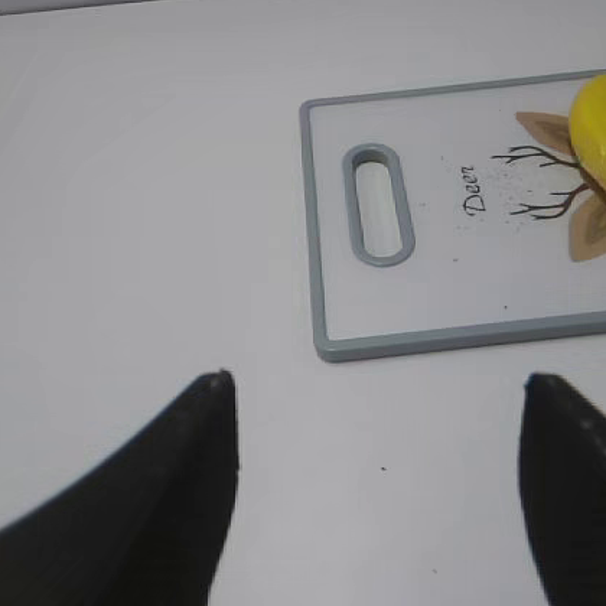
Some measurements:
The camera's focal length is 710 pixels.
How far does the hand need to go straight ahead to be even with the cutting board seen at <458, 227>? Approx. 32.2 centimetres.
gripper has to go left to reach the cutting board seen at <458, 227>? No.
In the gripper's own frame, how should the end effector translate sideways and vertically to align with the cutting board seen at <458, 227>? Right 5.5 centimetres; down 7.8 centimetres.
